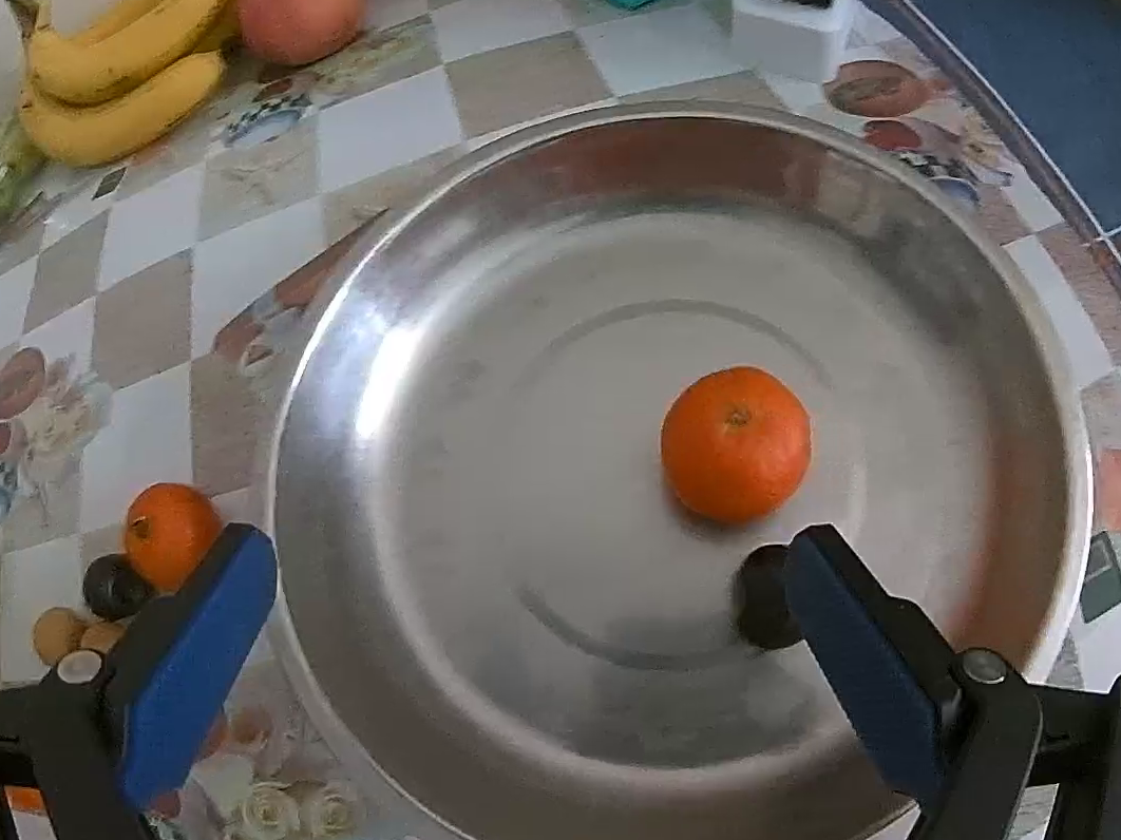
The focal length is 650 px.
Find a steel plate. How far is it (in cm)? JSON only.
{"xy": [508, 632], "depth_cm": 17.0}
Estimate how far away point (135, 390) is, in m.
0.24
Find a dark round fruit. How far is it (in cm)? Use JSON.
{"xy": [115, 590], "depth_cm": 17.9}
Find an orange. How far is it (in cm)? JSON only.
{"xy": [737, 437], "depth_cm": 15.0}
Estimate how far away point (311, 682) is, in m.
0.14
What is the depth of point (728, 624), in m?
0.16
